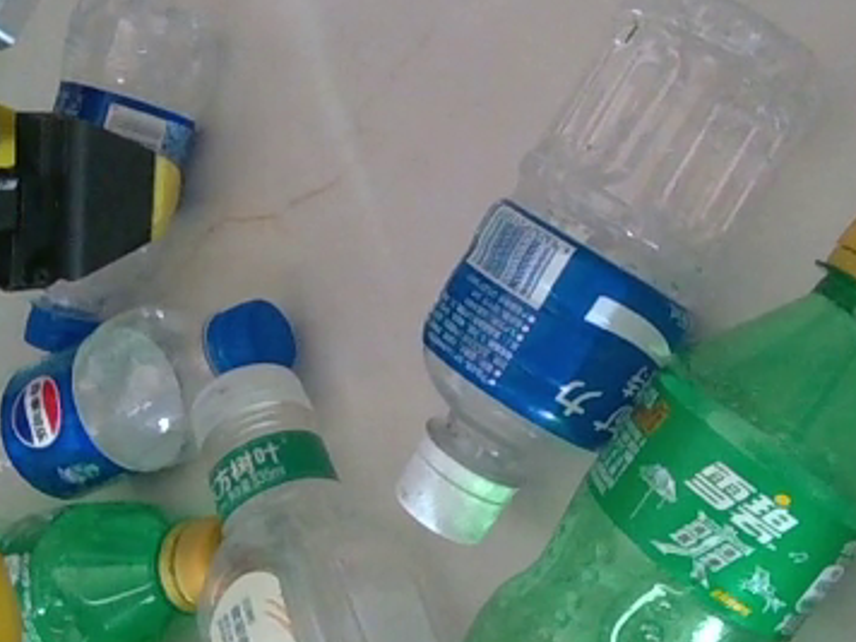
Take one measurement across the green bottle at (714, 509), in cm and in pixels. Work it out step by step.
Actual size ~ 5.7 cm
Endpoints: (616, 432), (824, 595)
Apparent size = sqrt((824 - 616)**2 + (595 - 432)**2) = 264 px
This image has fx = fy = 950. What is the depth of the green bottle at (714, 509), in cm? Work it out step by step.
Distance = focal length * actual size / apparent size = 950 * 5.7 / 264 = 20.5 cm
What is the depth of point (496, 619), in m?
0.234
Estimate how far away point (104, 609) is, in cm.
31.4
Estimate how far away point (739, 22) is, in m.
0.233
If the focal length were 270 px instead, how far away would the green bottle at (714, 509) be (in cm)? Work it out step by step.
Distance = focal length * actual size / apparent size = 270 * 5.7 / 264 = 5.8 cm
